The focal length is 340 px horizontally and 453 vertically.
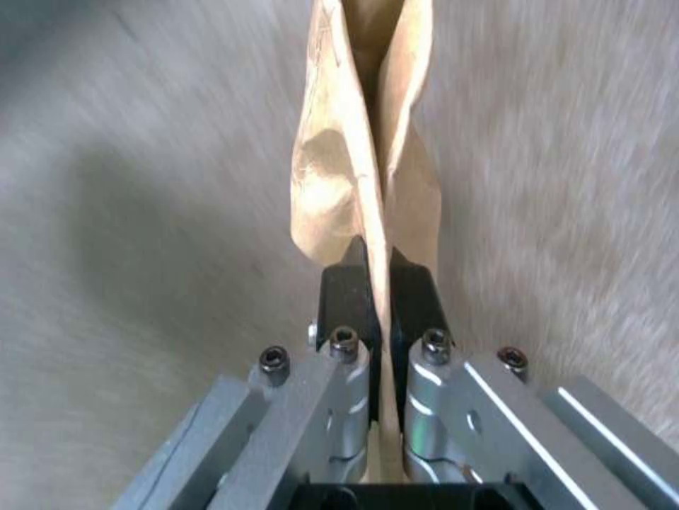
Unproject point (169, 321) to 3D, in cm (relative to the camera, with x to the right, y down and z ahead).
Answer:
(-17.2, 5.1, 33.5)

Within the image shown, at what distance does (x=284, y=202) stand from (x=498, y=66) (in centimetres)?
21.7

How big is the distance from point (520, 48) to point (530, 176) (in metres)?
0.090

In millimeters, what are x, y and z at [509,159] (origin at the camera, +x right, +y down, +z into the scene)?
(145, -61, 301)

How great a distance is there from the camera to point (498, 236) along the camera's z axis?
0.299m

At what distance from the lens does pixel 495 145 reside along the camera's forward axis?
0.997ft

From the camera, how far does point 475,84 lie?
31.2 cm

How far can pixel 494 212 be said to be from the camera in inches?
11.85

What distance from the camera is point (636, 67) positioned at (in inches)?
11.65

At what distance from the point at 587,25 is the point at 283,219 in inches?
11.95

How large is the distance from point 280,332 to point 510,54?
0.283 metres

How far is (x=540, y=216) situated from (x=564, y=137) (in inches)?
2.19

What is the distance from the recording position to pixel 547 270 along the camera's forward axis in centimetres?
29.1

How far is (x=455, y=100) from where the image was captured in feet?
1.028

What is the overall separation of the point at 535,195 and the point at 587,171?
0.146ft

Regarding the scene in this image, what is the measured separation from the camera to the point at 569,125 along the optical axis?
0.297m

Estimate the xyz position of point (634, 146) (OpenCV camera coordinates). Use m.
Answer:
(0.243, -0.066, 0.288)

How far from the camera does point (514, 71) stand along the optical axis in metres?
0.309
